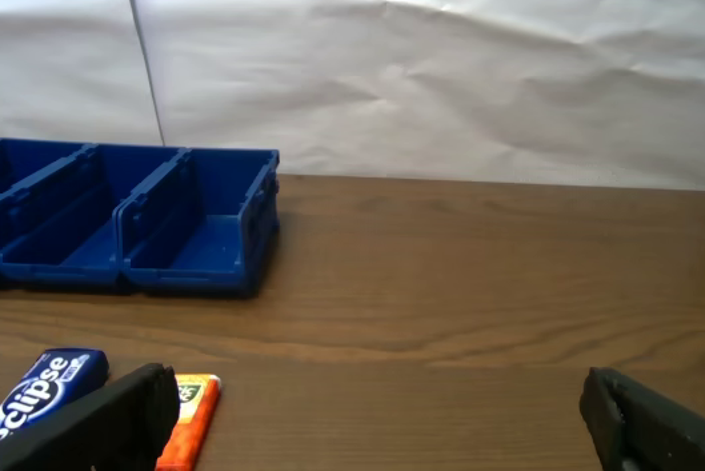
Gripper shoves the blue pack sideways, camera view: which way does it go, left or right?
left
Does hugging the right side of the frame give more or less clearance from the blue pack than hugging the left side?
more
